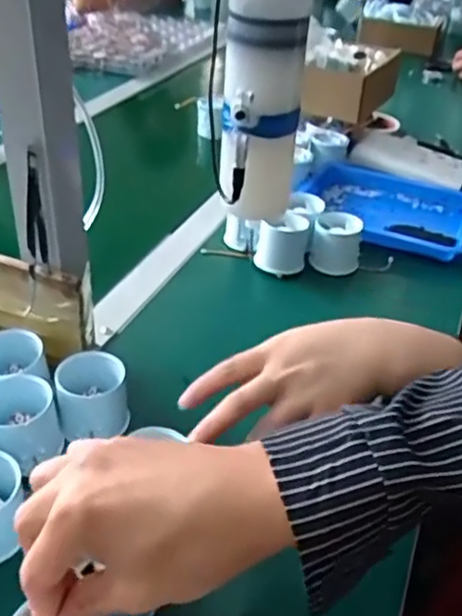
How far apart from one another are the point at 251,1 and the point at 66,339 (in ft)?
0.954

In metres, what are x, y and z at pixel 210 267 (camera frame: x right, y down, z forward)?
(-0.023, -0.046, 0.731)

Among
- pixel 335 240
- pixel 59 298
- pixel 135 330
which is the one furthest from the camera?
pixel 335 240

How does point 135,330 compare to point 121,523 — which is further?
point 135,330

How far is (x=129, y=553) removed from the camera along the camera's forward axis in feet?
0.976

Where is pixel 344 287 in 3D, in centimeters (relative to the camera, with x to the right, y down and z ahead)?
(12.7, -2.4, 72.9)

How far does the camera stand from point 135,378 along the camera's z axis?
0.570m

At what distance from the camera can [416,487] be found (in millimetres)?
306

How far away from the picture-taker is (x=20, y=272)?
0.513 m

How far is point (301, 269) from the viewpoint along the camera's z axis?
2.347ft

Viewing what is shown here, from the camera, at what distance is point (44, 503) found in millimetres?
336

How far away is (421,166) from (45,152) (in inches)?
25.88

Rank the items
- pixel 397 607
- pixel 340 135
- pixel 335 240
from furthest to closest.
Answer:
pixel 340 135
pixel 335 240
pixel 397 607

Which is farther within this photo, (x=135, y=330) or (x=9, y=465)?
(x=135, y=330)

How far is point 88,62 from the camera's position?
138.4 centimetres

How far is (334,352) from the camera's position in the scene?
1.413 feet

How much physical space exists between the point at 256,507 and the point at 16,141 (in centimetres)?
30.4

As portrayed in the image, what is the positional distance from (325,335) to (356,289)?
0.303 m

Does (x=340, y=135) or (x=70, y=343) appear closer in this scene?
(x=70, y=343)

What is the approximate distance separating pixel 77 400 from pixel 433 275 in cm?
45.1

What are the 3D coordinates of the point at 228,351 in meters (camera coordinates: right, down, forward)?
(-0.002, 0.042, 0.630)

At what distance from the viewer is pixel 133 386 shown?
1.857 feet

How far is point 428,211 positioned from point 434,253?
0.136 m
